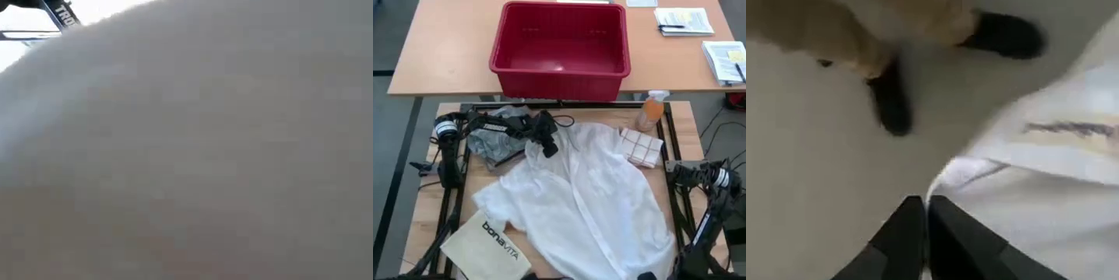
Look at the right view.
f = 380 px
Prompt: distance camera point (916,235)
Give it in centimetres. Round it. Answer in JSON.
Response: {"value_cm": 8}

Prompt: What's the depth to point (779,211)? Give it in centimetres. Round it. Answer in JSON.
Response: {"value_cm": 105}

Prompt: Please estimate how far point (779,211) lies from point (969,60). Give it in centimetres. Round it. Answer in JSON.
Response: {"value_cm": 67}

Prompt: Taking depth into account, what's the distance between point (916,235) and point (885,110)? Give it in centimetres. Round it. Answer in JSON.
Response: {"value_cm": 91}

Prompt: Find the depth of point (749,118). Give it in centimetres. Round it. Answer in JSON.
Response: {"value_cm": 115}

